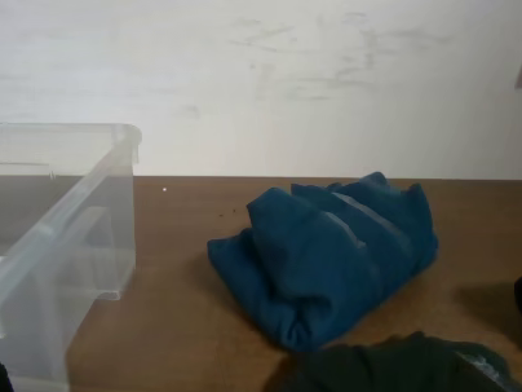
Imagine arms parked at each side of the frame. Which arm, left or right, would need to stretch less to reach the black garment at (357,387)?
=> right
After mirroring the image left-to-right, is the black garment at (357,387) on the right or left side?
=> left
